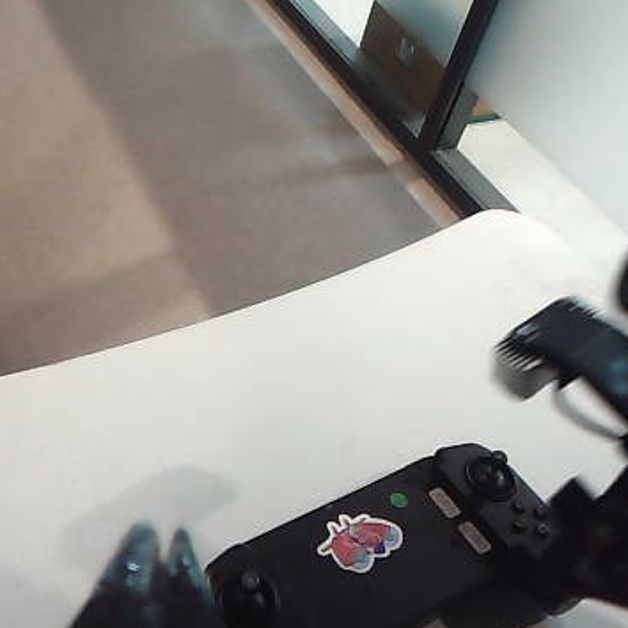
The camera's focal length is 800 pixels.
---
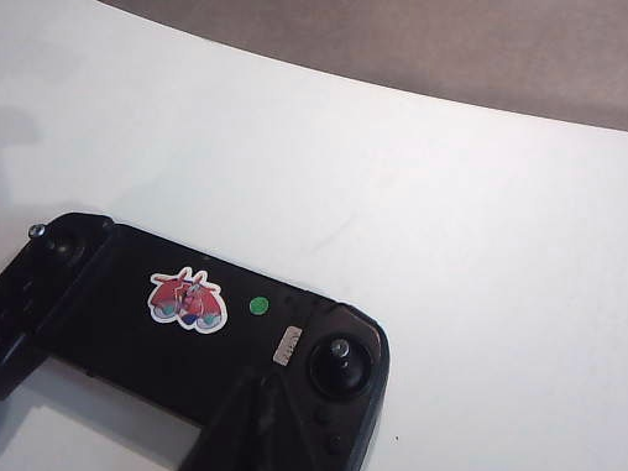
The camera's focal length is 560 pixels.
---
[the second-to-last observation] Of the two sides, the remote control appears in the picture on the right.
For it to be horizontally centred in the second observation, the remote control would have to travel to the right.
